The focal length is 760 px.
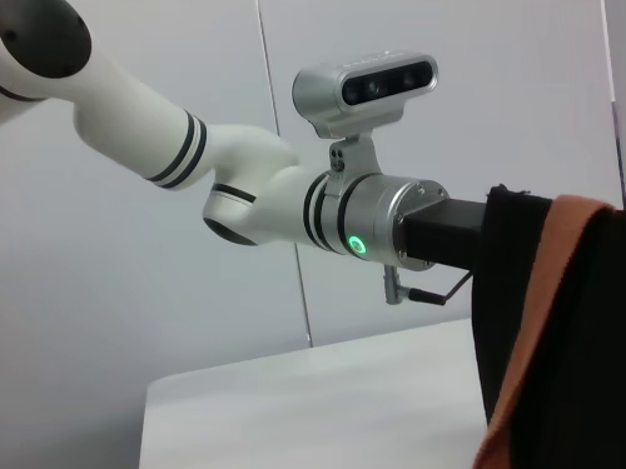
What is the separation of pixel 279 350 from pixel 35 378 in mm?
272

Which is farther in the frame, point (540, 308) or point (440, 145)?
point (440, 145)

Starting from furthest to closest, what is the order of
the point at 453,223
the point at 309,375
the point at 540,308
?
the point at 309,375
the point at 453,223
the point at 540,308

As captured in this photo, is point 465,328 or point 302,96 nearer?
point 302,96

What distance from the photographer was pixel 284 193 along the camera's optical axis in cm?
53.5

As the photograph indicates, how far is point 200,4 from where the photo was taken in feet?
2.706

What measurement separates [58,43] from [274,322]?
0.494 meters

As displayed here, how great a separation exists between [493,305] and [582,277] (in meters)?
0.064

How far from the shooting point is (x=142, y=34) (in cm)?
81.7

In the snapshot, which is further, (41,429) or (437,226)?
(41,429)

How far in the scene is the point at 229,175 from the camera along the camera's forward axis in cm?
55.7

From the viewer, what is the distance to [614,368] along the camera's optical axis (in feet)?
0.968

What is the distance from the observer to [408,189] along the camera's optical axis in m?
0.471

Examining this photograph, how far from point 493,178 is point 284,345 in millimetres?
315

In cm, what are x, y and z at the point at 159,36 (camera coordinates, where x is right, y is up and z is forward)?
(-16.7, 21.5, 82.0)

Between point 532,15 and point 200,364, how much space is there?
55.6cm

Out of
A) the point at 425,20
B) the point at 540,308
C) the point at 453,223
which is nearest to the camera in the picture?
the point at 540,308

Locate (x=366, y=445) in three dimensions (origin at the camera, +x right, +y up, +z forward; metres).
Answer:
(0.039, -0.157, 0.569)

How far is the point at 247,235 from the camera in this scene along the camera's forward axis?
565 mm

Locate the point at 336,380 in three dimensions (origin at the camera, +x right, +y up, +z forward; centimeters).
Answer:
(2.2, -14.0, 73.0)

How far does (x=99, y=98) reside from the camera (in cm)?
47.4

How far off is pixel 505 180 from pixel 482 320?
552 mm

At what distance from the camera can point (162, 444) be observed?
0.625 metres
